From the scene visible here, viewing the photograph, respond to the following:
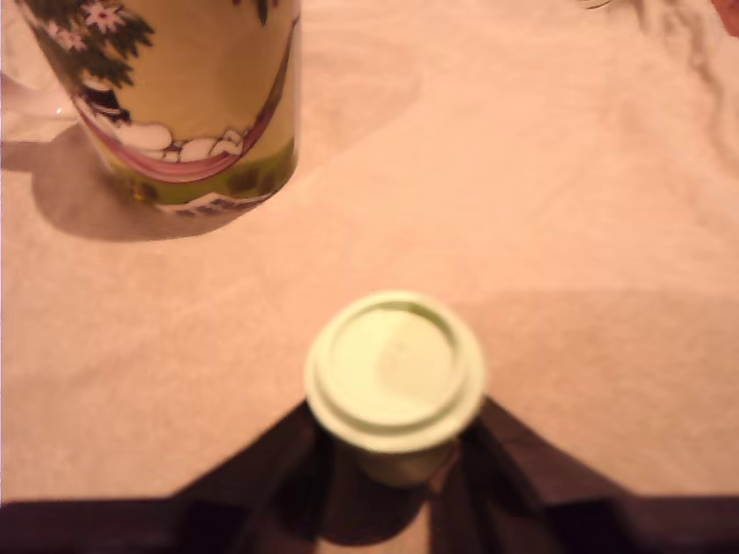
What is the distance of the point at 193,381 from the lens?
0.142 m

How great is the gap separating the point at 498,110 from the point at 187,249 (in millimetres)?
143

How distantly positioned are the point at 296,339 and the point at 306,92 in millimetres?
126

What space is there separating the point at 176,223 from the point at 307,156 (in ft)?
0.187

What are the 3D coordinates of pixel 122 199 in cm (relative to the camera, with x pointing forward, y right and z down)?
(18.2, -8.7, -2.9)

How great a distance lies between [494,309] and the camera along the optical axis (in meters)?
0.162

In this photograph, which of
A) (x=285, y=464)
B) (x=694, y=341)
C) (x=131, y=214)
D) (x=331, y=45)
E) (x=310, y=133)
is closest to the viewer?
(x=285, y=464)

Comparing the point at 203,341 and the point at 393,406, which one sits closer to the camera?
the point at 393,406

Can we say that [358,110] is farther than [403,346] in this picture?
Yes

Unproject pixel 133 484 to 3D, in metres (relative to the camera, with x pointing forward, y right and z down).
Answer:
(0.125, -0.057, 0.048)

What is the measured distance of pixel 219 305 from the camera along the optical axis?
0.518ft

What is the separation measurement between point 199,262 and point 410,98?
121 millimetres

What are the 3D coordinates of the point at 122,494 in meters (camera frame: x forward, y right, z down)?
(0.123, -0.059, 0.050)

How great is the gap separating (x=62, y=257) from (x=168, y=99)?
64mm

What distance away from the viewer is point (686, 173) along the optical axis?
203 mm

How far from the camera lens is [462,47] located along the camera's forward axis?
257 mm

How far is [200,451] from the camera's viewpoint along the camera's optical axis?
13.1 cm

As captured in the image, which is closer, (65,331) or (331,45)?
(65,331)

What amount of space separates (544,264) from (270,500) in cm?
12.6

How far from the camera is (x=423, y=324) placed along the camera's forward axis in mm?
102

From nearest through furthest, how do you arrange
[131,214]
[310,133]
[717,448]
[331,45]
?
[717,448]
[131,214]
[310,133]
[331,45]

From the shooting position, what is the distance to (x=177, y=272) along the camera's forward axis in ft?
0.541

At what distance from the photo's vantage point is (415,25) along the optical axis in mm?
268
